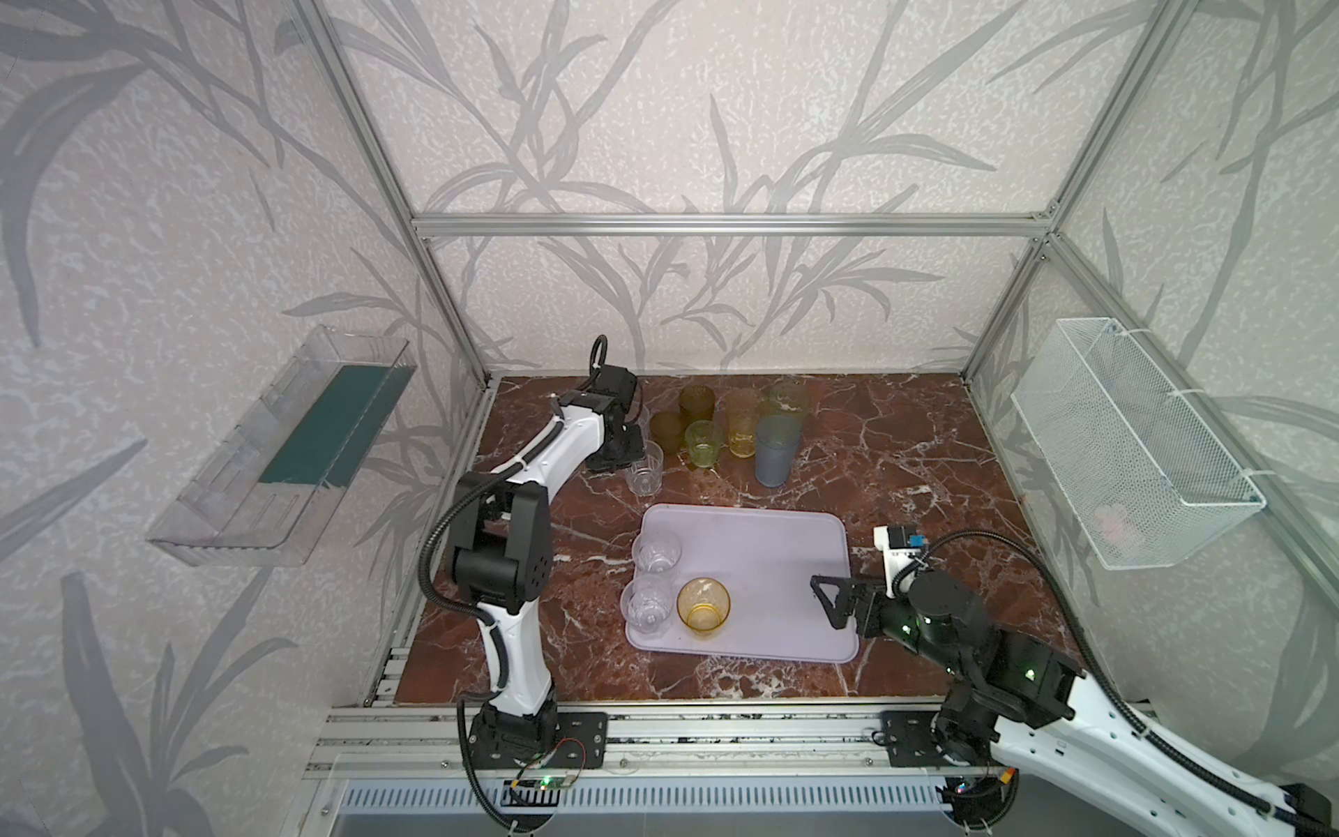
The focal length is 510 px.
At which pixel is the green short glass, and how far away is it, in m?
(704, 437), 1.072 m
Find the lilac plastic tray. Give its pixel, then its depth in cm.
(764, 558), 96.7 cm
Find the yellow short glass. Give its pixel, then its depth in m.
(704, 603), 0.869 m
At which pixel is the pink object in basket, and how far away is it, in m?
(1109, 519), 0.766 m
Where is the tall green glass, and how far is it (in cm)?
(789, 390), 127.0 cm
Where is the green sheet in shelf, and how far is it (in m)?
(341, 432), 0.649 m
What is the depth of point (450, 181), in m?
0.920
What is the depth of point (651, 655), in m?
0.831
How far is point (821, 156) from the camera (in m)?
0.898
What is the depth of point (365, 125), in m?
0.816
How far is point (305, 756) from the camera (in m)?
0.736
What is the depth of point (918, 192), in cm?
94.9
